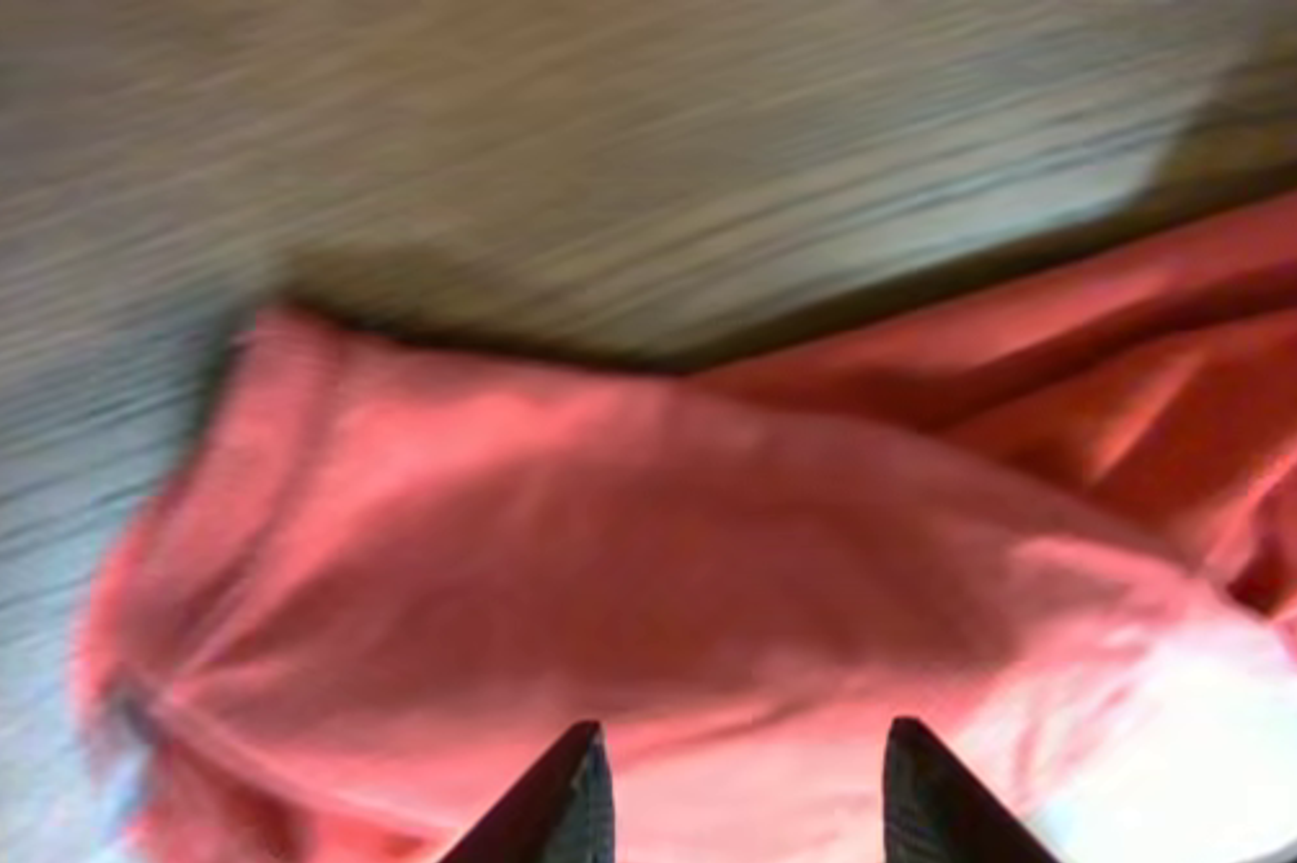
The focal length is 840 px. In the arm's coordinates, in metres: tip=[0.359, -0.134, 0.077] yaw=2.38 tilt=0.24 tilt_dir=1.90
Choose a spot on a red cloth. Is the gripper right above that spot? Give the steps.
Red cloth: at (985, 507)
Going straight down, the gripper lands at: (666, 434)
Error right in the picture ≈ 0.056 m
Error up in the picture ≈ -0.008 m
Picture right, in the arm's axes = (cos(yaw), sin(yaw)) = (cos(2.38), sin(2.38)) = (-0.724, 0.690)
Picture up, in the arm's axes = (-sin(yaw), cos(yaw)) = (-0.690, -0.724)
Move = error right · picture right + error up · picture up = 0.056 · (-0.724, 0.690) + (-0.008) · (-0.690, -0.724) = (-0.035, 0.044) m
Goal = tip + move = (0.359, -0.134) + (-0.035, 0.044) = (0.324, -0.090) m
Length of the move = √((-0.035)² + 0.044²) = 0.056 m
Lined up (within 0.02 m)? 0.056 ≥ 0.02, so no
